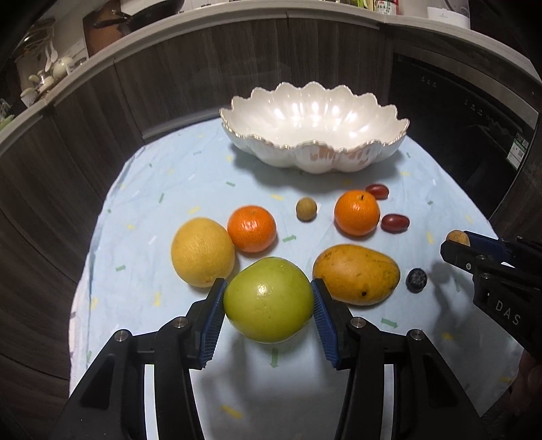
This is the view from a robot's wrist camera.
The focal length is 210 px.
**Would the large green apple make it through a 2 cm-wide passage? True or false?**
false

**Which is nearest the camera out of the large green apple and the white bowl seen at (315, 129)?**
the large green apple

